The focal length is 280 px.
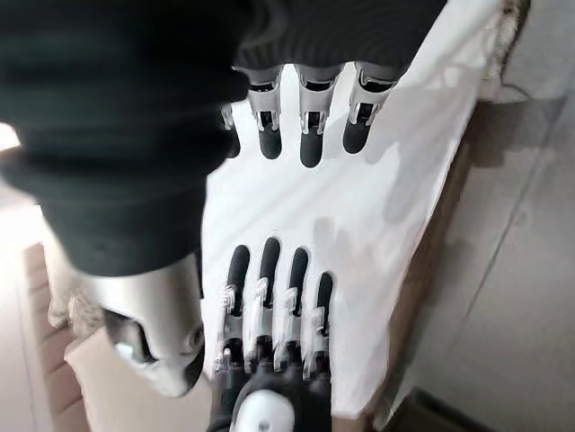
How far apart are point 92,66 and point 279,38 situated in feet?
0.164

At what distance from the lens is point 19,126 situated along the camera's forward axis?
1.96 inches

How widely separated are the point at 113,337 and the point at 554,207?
0.708 m

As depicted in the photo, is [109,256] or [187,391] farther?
[187,391]

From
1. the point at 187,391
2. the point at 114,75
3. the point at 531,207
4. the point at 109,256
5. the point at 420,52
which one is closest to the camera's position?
the point at 114,75

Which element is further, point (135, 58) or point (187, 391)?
point (187, 391)

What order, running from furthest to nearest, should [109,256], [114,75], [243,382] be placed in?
1. [243,382]
2. [109,256]
3. [114,75]

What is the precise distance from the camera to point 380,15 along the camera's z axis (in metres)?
0.076

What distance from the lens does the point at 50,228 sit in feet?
0.214

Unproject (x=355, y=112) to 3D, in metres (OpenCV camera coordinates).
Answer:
(0.044, -0.064, 0.155)

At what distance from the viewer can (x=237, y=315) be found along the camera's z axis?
0.212 m

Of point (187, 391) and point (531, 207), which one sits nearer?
point (187, 391)

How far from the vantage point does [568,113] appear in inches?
18.36

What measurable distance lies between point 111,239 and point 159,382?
50 mm

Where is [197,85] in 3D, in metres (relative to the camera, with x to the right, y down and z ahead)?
(-0.015, -0.028, 0.055)

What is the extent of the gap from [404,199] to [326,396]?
0.238 metres

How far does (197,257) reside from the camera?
0.293 ft

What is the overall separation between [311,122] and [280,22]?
0.106m

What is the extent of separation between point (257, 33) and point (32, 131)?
5.1 centimetres

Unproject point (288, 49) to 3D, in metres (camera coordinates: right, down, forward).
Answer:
(0.004, -0.052, 0.082)

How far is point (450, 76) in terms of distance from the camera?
0.292 metres

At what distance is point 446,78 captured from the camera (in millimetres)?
293

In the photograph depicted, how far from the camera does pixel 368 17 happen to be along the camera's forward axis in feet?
0.250
